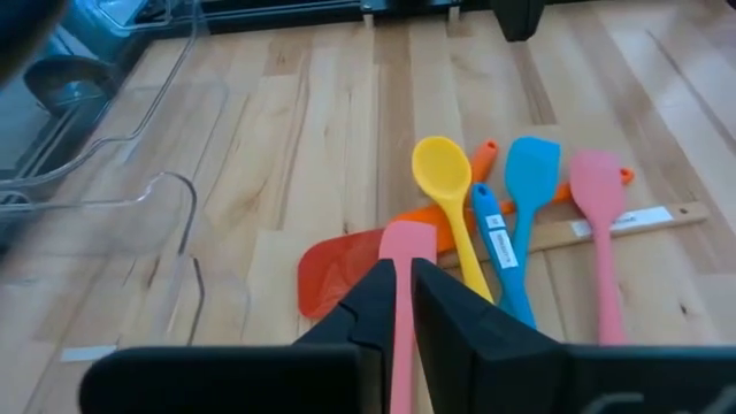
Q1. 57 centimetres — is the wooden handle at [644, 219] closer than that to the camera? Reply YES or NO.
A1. YES

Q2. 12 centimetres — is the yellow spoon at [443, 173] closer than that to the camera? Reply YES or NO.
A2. NO

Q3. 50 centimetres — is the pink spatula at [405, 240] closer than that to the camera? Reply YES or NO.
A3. YES

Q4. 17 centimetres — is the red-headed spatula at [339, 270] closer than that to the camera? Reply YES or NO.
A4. NO

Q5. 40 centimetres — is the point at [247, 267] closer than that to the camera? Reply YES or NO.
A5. YES

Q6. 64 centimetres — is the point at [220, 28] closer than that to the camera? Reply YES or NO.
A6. YES

